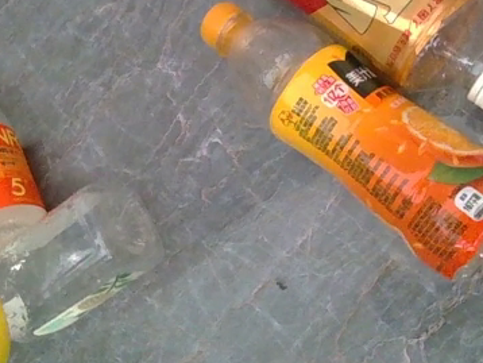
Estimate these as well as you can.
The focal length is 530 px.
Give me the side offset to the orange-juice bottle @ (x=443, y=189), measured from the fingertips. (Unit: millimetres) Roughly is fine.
78 millimetres to the right, approximately.
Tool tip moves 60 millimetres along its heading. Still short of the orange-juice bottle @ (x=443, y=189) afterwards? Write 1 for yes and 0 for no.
1
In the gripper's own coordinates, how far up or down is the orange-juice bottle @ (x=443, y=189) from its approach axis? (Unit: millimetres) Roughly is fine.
Go 58 millimetres down.
